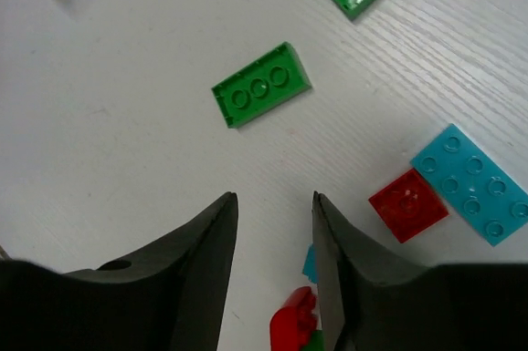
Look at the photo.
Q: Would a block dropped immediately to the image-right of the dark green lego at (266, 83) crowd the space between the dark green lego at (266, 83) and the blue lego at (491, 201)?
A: yes
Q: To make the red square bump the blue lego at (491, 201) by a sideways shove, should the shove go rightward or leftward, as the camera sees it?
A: rightward
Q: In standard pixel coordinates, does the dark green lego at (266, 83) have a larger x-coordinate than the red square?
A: no
